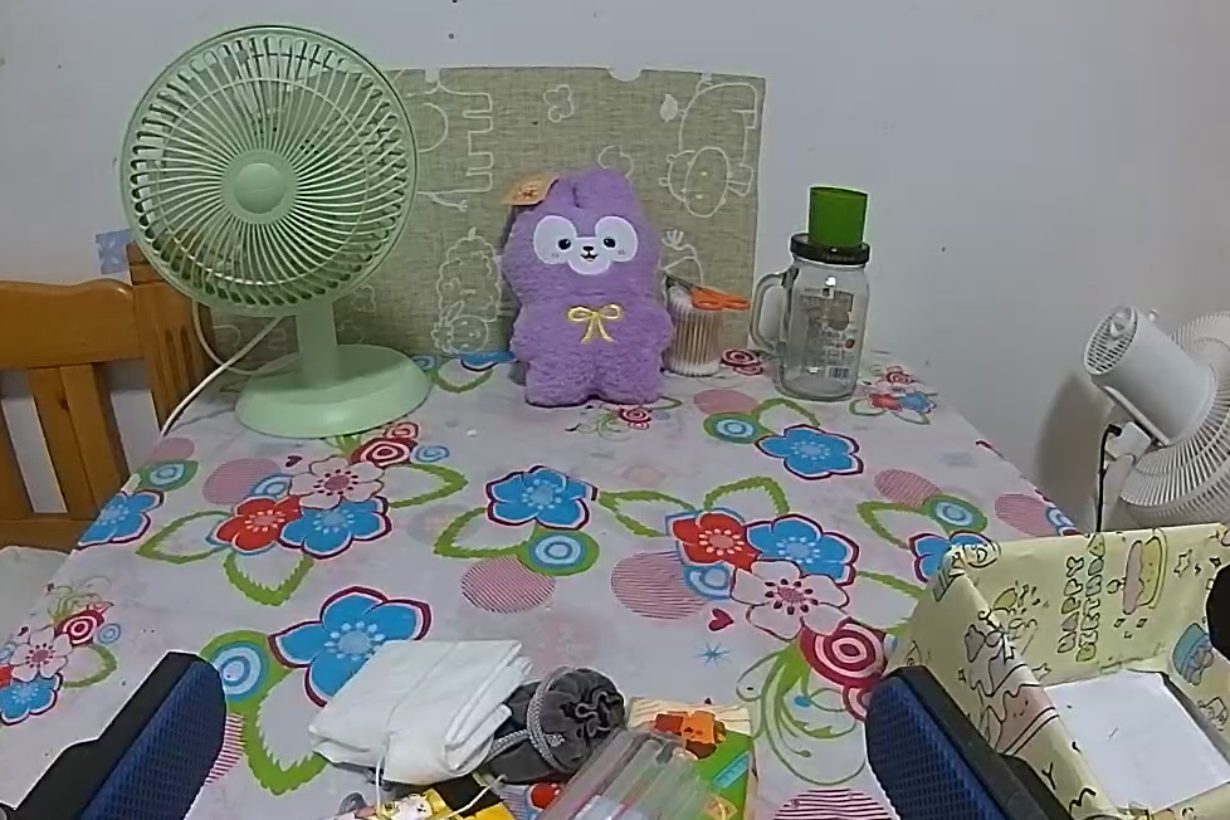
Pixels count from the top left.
- As a shutter curtain closes across the frame starting from the right, which is hidden last, the purple plush toy or the green desk fan? Return JSON.
- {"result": "the green desk fan"}
- Using pixel coordinates with the origin at the top-left corner, does the green desk fan have a smaller x value than the purple plush toy? Return JSON.
- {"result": "yes"}
